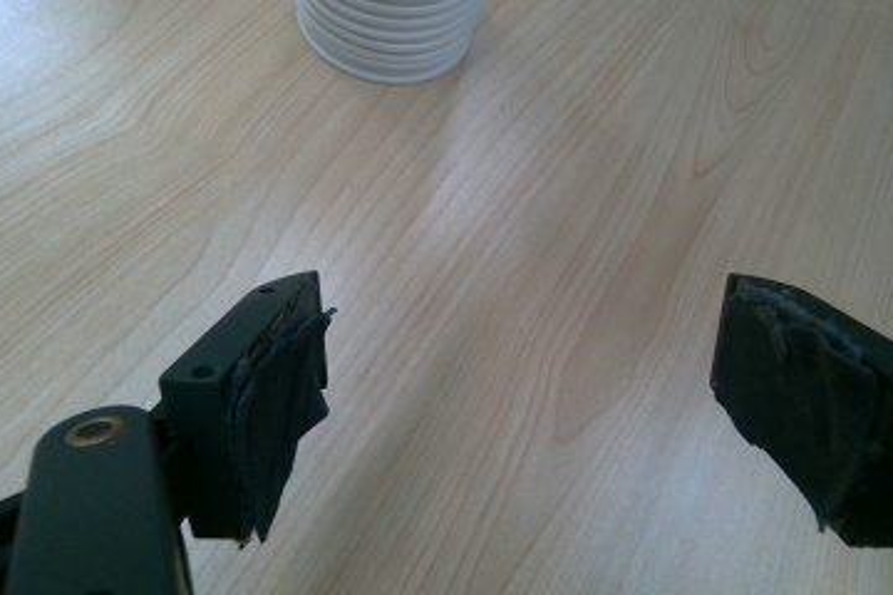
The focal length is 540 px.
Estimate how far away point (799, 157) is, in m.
0.239
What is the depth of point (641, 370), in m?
0.185
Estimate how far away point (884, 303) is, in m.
0.217
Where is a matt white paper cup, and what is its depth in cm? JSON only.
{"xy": [395, 43], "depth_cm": 19.5}
